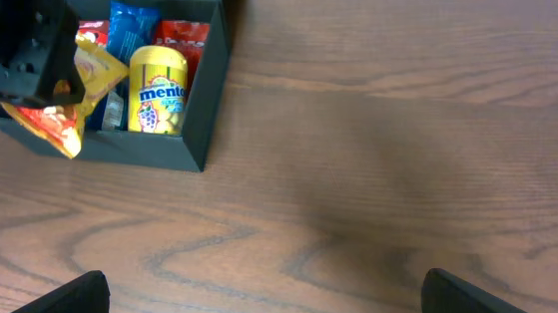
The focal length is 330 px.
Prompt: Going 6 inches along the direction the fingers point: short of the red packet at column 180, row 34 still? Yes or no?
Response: Yes

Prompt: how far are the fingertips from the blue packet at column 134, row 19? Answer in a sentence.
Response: The blue packet at column 134, row 19 sits 14.7 inches from the gripper's fingertips.

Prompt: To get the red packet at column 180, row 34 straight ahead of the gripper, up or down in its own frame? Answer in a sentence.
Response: In the gripper frame, pointing straight at the red packet at column 180, row 34 requires the gripper to move up.

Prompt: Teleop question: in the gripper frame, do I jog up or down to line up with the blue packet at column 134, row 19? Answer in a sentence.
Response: For pointing at the blue packet at column 134, row 19, the required vertical shift in the gripper's own frame is up.

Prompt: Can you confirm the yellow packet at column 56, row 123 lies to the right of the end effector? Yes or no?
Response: No

